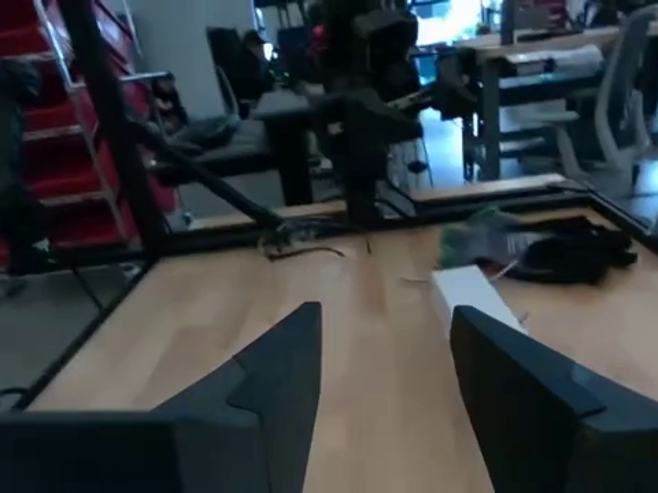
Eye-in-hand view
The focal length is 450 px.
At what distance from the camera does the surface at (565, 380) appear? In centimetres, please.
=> 6.7 cm
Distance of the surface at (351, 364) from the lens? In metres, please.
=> 0.475 m
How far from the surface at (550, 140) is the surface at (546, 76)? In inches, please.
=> 26.9 in
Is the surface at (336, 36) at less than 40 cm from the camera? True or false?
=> false
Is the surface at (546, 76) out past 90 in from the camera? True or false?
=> true
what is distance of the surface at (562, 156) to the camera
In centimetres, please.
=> 260.8 cm
